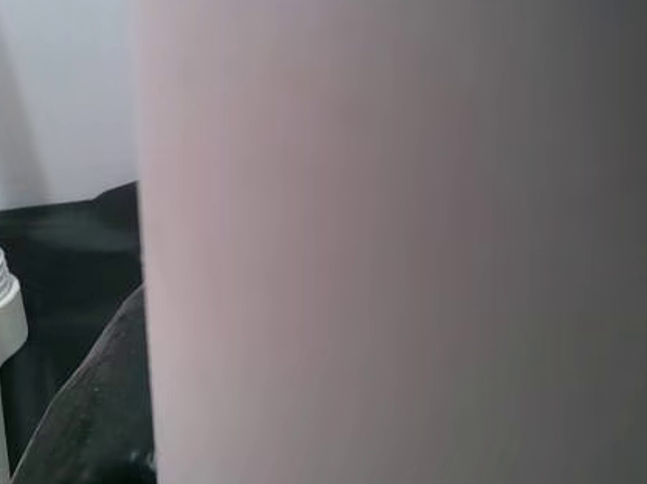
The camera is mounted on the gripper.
The loose white leg located at (432, 217) is how far from the camera? 5.2cm.
The point at (596, 143) is how far from the camera? 5.0cm.
The point at (436, 135) is how far from the camera? 5.0cm.
